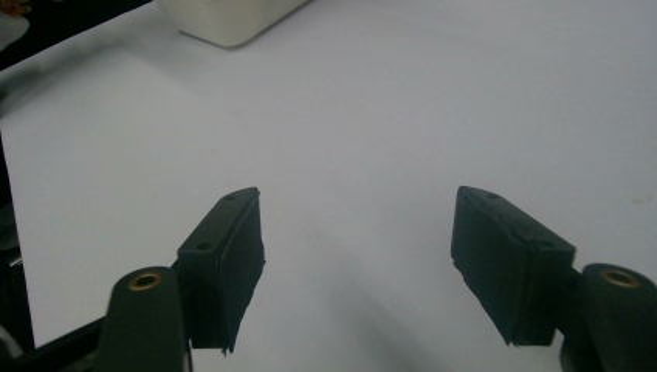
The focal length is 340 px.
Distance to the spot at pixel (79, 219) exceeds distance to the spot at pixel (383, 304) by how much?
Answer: Roughly 73 mm.
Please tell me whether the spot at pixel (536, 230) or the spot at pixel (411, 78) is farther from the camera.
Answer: The spot at pixel (411, 78).
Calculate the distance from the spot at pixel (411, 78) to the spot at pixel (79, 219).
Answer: Roughly 244 mm.
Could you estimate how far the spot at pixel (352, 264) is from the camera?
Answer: Roughly 160 mm.
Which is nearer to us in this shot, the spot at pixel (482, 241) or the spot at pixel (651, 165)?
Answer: The spot at pixel (482, 241).
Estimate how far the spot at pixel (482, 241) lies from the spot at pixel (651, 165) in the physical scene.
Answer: Roughly 142 mm.
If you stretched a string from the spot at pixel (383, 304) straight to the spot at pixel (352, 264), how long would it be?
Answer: Roughly 24 mm.
